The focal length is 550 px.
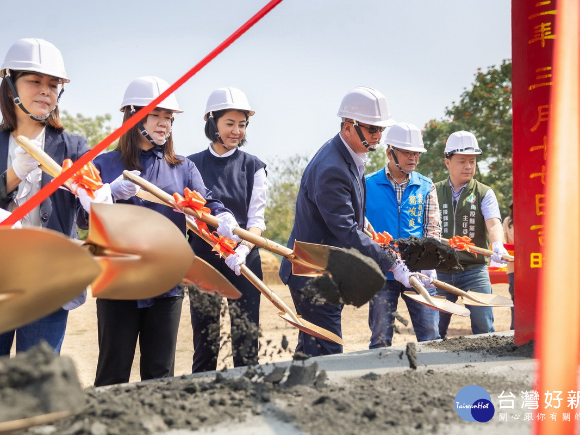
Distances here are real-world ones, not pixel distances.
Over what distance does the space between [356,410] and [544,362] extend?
4.14 feet

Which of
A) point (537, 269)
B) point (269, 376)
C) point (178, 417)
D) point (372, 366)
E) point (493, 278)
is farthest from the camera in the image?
point (493, 278)

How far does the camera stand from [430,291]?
150 inches

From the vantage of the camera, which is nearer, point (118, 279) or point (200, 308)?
point (118, 279)

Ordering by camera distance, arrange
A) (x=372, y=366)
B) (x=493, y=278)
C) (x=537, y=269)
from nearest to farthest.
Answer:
(x=372, y=366) < (x=537, y=269) < (x=493, y=278)

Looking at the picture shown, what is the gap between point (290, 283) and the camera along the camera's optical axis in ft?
10.0

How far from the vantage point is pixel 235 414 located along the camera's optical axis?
1678mm

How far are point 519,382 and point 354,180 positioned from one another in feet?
4.55

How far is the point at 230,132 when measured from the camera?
11.7 feet

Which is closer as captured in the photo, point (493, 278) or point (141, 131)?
point (141, 131)

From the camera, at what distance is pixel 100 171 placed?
2.73 m

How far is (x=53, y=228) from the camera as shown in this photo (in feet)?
7.95

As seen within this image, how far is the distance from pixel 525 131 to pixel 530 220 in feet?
1.51

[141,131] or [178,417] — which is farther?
[141,131]

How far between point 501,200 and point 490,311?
24.3 feet

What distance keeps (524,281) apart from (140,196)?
2.00m

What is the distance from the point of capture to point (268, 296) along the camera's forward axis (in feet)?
9.43

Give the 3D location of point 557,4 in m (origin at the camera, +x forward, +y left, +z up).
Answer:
(2.73, -1.33, 1.06)

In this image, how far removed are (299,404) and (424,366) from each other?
0.83m

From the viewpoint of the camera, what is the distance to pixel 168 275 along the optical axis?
178cm

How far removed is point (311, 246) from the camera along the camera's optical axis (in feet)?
8.06

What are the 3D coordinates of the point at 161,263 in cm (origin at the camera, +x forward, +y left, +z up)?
(176, 41, -15)

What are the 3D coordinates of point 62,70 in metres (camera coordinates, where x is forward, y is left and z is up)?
(2.42, 1.00, 0.65)
